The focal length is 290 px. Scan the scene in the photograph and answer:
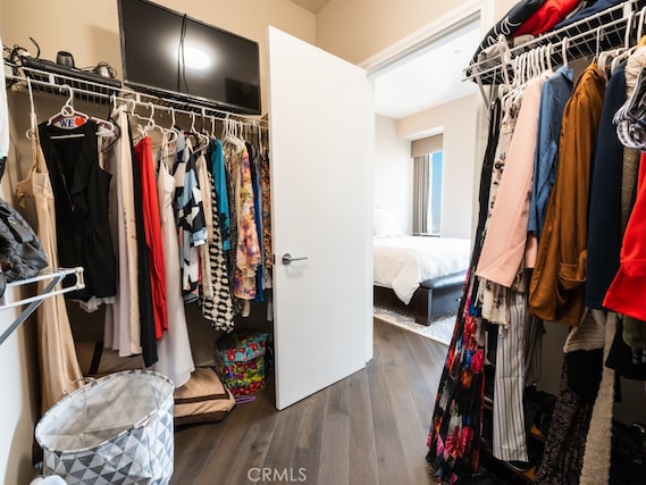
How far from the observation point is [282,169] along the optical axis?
5.13 ft

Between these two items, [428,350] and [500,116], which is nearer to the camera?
[500,116]

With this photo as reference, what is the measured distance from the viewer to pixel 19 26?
4.55 feet

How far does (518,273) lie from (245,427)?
1.51 meters

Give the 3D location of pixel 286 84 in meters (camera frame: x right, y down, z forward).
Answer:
(-0.20, -0.84, 1.55)

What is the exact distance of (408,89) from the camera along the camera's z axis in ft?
14.2

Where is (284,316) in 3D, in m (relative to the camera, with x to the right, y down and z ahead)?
(-0.22, 0.42, 1.63)

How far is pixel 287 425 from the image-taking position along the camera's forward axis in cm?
157

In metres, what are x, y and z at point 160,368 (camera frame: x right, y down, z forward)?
(-0.83, 0.65, 1.46)

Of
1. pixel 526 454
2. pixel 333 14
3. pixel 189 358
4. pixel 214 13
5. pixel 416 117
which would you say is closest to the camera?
pixel 526 454

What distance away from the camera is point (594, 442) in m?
0.82

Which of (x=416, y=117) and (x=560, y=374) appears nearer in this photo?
(x=560, y=374)

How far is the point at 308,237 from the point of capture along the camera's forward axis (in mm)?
1711

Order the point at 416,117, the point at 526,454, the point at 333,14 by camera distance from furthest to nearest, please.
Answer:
the point at 416,117
the point at 333,14
the point at 526,454

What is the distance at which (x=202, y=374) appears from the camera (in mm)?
1744

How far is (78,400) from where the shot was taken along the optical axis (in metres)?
1.19

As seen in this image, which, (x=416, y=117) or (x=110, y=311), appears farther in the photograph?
(x=416, y=117)

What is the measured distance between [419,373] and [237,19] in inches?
108

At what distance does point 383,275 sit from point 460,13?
2215mm

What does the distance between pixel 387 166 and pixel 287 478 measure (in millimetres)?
5365

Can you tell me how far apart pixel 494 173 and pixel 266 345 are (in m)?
1.65

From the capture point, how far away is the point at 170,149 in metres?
1.48

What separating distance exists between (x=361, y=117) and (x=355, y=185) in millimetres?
459
